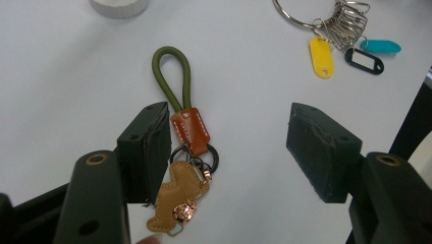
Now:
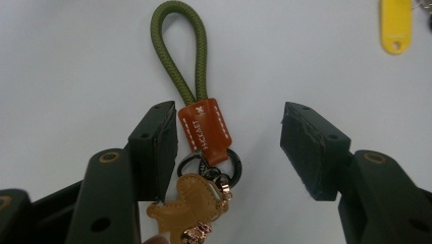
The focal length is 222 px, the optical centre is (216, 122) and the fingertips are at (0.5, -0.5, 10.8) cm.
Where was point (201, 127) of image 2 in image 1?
[186, 127]
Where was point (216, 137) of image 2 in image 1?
[198, 135]
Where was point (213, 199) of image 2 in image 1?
[197, 180]
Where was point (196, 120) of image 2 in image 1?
[183, 122]
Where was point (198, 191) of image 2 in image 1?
[185, 174]
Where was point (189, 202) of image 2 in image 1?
[178, 183]
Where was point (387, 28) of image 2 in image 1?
[317, 62]
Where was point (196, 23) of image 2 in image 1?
[182, 60]
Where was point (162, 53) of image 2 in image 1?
[159, 78]
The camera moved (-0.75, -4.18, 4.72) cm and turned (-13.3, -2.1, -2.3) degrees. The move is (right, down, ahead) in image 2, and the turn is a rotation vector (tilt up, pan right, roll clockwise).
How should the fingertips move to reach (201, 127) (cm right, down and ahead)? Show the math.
In image 1: (186, 127)
Lens distortion: small
Without the rotation = (186, 127) rotated by (13.3, 2.1, 2.3) degrees = (195, 74)
Disparity in y = 74 − 127 = -53 px
Pixels from centre = 74 − 122 = -48 px
Depth = (focal length × move down − pixels from centre × move ahead) ÷ disparity = (222 × (-4.18) − (-48) × 4.72) ÷ (-53) = (-927.96 − (-226.56)) ÷ (-53) = -701.4 ÷ (-53) = 13.2 cm
Right of the camera = (x − centre x) × depth ÷ focal length = (201 − 216) × 13.2 ÷ 222 = -0.9 cm
Down from the camera = (y − centre y) × depth ÷ focal length = (127 − 122) × 13.2 ÷ 222 = 0.3 cm
From the fingertips = (right, down, depth) − fingertips = (-0.9, 0.3, 13.2) − (0.5, -0.5, 10.8) = (-1.4, 0.8, 2.4) cm
Between the fingers? no
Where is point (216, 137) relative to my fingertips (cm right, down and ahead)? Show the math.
In image 1: (198, 135)
Lens distortion: small
Without the rotation = (198, 135) rotated by (13.3, 2.1, 2.3) degrees = (207, 83)
Disparity in y = 83 − 137 = -54 px
Pixels from centre = 83 − 122 = -39 px
Depth = (focal length × move down − pixels from centre × move ahead) ÷ disparity = (222 × (-4.18) − (-39) × 4.72) ÷ (-54) = (-927.96 − (-184.08)) ÷ (-54) = -743.88 ÷ (-54) = 13.8 cm
Right of the camera = (x − centre x) × depth ÷ focal length = (216 − 216) × 13.8 ÷ 222 = 0.0 cm
Down from the camera = (y − centre y) × depth ÷ focal length = (137 − 122) × 13.8 ÷ 222 = 0.9 cm
From the fingertips = (right, down, depth) − fingertips = (0.0, 0.9, 13.8) − (0.5, -0.5, 10.8) = (-0.5, 1.4, 3.0) cm
Between the fingers? no
